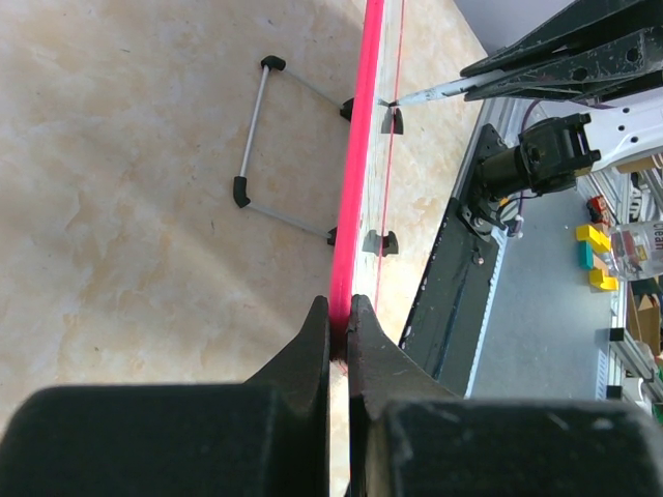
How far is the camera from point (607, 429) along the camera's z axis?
31mm

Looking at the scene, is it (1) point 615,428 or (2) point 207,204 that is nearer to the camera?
(1) point 615,428

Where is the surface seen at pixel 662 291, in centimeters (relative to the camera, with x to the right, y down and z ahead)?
(83.4, 10.8, 109.4)

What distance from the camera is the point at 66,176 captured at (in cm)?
29.5

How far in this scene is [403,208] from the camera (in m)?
0.52

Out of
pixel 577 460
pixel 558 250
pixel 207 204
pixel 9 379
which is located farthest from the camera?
pixel 558 250

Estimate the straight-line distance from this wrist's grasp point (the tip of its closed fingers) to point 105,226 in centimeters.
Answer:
22.4

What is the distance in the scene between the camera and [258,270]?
377mm

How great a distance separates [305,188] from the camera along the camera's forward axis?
0.43 m

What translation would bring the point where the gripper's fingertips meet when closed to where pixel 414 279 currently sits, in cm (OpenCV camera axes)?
(9.1, 1.5, 36.1)

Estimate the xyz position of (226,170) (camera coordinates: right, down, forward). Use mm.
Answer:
(-87, -65, 375)

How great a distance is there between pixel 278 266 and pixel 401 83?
319 mm

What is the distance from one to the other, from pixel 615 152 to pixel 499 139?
22.0cm

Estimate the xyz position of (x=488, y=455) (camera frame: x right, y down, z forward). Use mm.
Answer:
(11, 14, 30)

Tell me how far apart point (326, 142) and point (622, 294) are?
32.34 inches

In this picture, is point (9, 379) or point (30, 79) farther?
point (30, 79)

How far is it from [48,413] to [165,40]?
15.32 inches

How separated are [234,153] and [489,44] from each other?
61.0 cm

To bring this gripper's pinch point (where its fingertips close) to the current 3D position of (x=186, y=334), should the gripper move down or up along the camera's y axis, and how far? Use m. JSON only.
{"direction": "down", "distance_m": 0.043}

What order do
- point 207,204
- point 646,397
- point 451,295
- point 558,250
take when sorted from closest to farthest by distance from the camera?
point 207,204 → point 451,295 → point 558,250 → point 646,397

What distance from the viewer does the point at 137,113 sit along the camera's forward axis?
1.096ft

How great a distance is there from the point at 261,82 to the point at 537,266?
52.7 centimetres

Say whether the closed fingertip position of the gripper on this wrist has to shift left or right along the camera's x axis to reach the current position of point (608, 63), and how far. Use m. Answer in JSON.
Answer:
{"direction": "right", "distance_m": 0.155}

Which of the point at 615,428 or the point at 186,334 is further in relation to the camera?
the point at 186,334

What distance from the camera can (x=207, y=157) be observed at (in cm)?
36.5

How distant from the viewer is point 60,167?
11.55 inches

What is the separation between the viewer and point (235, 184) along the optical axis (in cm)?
37.4
